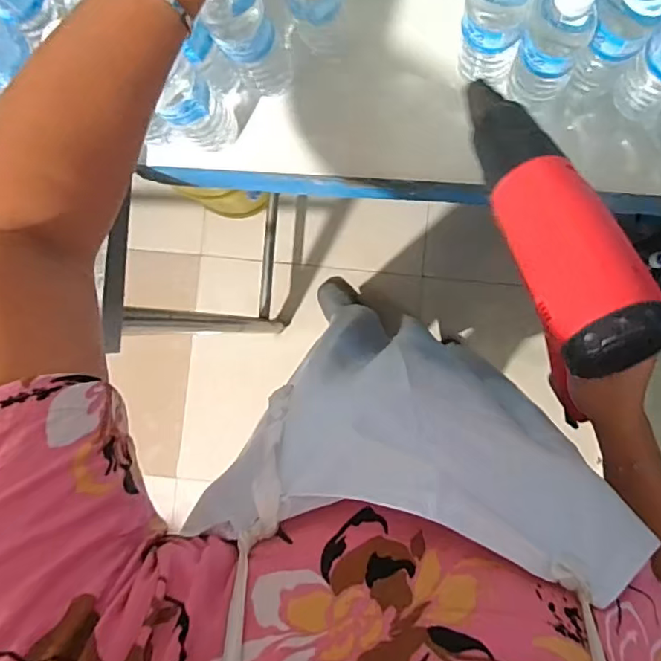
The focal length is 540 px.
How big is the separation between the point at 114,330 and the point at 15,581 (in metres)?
0.44

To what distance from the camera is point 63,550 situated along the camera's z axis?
21.2 cm

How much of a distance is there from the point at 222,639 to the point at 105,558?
55mm

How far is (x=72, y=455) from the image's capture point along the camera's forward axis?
239 millimetres

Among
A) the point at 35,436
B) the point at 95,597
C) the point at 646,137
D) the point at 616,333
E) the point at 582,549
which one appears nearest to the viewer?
the point at 95,597

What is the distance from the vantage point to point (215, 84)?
598 mm

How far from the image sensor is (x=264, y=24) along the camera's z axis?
49.5 centimetres

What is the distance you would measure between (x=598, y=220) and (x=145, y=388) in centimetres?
135.5

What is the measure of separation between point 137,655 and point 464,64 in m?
0.55

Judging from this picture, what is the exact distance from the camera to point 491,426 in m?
0.36

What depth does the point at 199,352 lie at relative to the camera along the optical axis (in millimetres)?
1492

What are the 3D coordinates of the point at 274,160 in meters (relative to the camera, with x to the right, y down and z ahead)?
(-0.057, -0.186, 0.595)

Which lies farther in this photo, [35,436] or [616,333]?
[616,333]

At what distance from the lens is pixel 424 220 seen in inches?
54.32

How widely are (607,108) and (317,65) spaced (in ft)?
1.03

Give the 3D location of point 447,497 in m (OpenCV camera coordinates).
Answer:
(0.057, 0.080, 0.252)

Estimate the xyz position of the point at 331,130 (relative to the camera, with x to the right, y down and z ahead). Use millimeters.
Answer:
(4, -222, 593)

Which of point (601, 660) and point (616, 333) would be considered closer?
point (601, 660)

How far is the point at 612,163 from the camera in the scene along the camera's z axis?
54.9 centimetres

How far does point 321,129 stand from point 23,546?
498 mm

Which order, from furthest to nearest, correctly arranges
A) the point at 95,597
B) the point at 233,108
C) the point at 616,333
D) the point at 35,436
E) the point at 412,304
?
the point at 412,304 → the point at 233,108 → the point at 616,333 → the point at 35,436 → the point at 95,597

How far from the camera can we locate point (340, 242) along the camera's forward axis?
1.43 metres

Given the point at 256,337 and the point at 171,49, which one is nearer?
the point at 171,49
